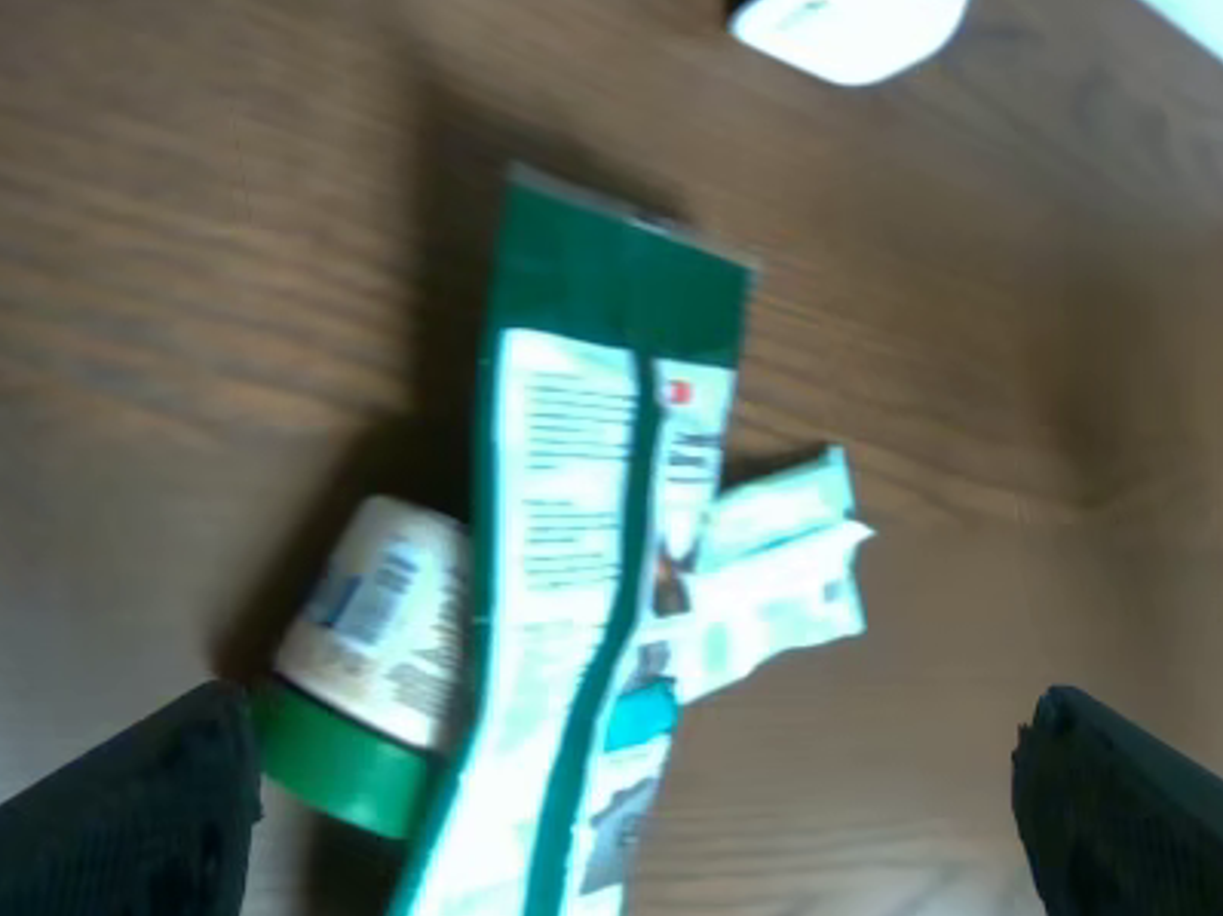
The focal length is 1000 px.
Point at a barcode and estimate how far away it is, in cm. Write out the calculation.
Position in the image: (381, 592)
Edge pixels: (354, 642), (402, 546)
Apparent size = sqrt((402 - 354)^2 + (642 - 546)^2) = 107 px
Physical size: about 2.9 cm
Depth = focal length * physical size / apparent size = 1000 * 2.9 / 107 = 27.1 cm
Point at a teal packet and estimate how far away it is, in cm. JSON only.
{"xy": [611, 341], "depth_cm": 30.0}
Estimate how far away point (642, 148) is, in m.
0.403
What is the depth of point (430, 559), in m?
0.280
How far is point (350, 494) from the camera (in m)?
0.329
